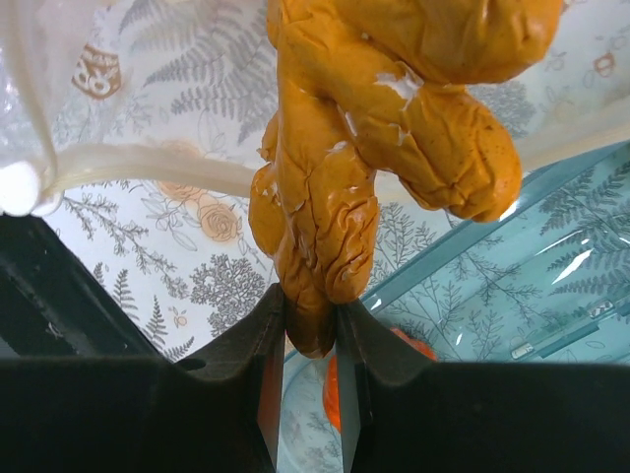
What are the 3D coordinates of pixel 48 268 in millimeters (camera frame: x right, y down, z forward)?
(-206, 21, 296)

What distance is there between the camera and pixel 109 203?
0.874 feet

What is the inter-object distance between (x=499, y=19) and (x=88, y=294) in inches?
12.76

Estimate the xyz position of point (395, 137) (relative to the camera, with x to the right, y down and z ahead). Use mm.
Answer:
(17, -22, 82)

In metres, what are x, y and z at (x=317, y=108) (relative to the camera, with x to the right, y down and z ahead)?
(0.001, -0.033, 0.097)

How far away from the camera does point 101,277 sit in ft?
0.957

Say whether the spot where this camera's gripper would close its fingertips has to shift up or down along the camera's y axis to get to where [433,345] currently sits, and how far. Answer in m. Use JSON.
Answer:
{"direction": "down", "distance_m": 0.055}

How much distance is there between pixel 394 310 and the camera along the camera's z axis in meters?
0.266

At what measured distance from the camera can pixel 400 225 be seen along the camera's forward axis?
0.797 feet

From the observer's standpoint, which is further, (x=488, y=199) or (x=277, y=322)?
(x=277, y=322)

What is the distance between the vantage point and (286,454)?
33.7cm

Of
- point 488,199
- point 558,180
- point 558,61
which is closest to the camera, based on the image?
point 488,199

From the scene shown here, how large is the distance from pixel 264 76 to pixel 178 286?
15.9 centimetres

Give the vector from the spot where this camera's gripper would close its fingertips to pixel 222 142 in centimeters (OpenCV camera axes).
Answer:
(-5.6, -8.0, 9.0)

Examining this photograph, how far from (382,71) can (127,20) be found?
0.205 metres

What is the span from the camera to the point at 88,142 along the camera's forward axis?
0.252m

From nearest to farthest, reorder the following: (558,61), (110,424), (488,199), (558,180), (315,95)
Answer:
(110,424) < (488,199) < (315,95) < (558,61) < (558,180)

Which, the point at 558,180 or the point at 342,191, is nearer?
the point at 342,191

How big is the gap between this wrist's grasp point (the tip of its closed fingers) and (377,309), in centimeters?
12.9

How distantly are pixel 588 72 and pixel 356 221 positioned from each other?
18.2 cm

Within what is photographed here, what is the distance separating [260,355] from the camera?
0.258 feet

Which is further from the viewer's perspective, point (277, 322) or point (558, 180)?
point (558, 180)

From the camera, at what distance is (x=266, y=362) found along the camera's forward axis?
76 millimetres

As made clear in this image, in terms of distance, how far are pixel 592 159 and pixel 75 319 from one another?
37.9 centimetres

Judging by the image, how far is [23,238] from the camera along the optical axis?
289mm

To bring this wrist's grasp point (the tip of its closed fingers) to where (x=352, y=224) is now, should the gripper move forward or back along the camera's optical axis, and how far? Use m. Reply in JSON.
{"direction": "back", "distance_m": 0.047}

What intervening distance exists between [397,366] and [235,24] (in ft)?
0.689
